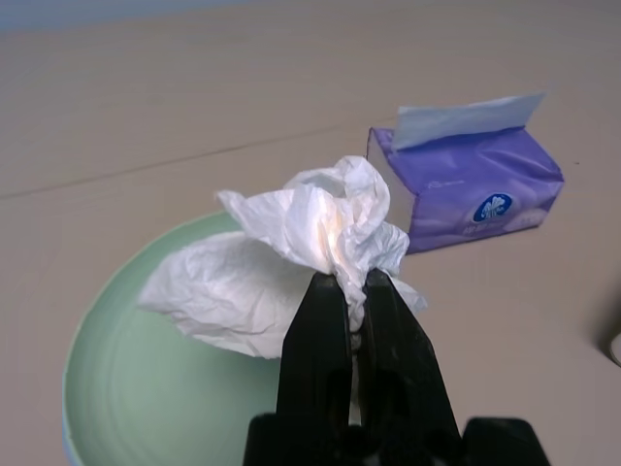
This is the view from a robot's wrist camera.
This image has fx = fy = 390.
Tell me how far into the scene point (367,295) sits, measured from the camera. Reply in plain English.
Its depth is about 10 centimeters.

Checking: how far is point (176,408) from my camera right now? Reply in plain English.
The camera is 20 centimeters from point (176,408).

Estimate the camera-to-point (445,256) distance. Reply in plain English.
Looks like 28 centimeters.

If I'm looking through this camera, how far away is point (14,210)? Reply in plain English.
It's 34 centimeters away.

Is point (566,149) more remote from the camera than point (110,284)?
yes

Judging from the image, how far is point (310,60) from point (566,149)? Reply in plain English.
Just about 36 centimeters.

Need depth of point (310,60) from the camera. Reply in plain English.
Around 57 centimeters.

